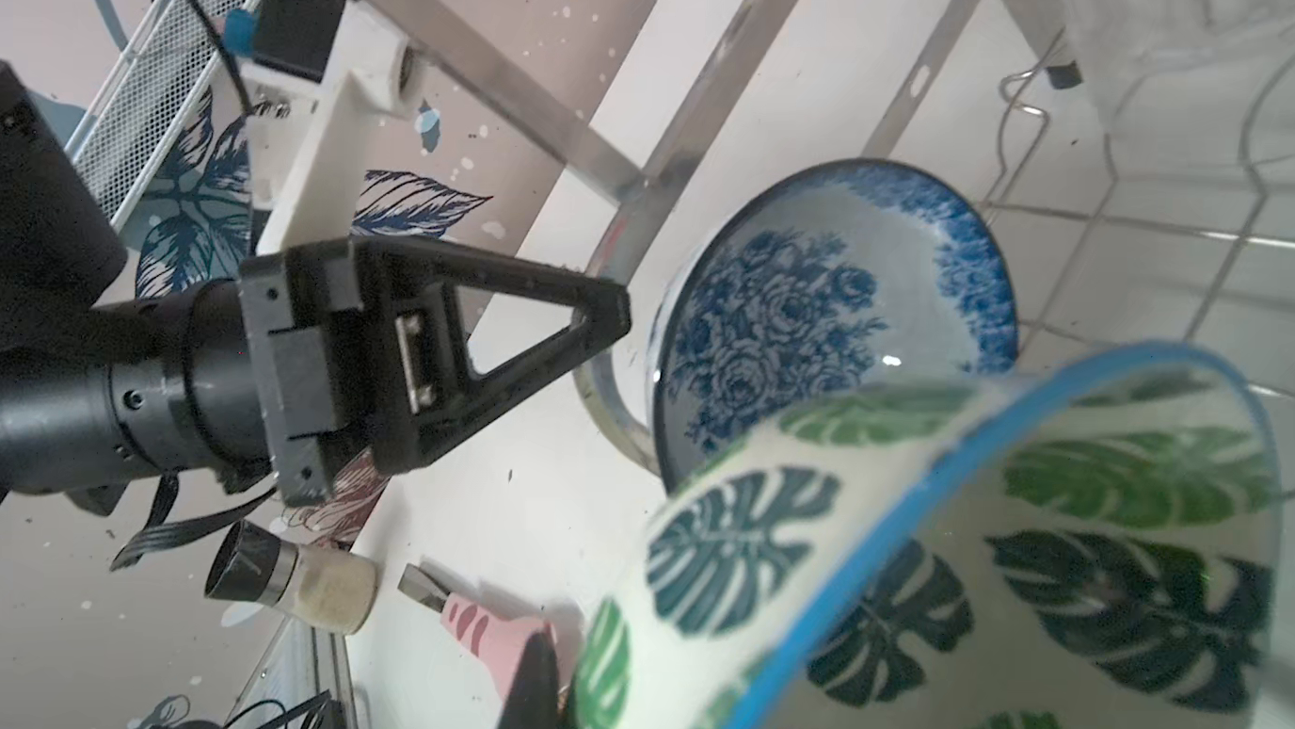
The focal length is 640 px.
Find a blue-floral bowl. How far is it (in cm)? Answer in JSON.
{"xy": [852, 284], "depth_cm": 20.8}
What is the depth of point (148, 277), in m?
0.605
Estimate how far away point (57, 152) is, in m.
0.184
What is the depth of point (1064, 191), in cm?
25.0
